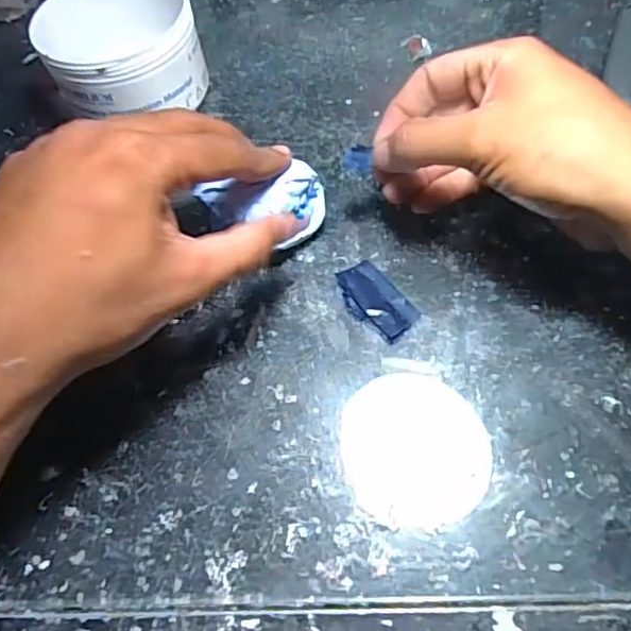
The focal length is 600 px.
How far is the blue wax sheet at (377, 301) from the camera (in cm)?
29.3
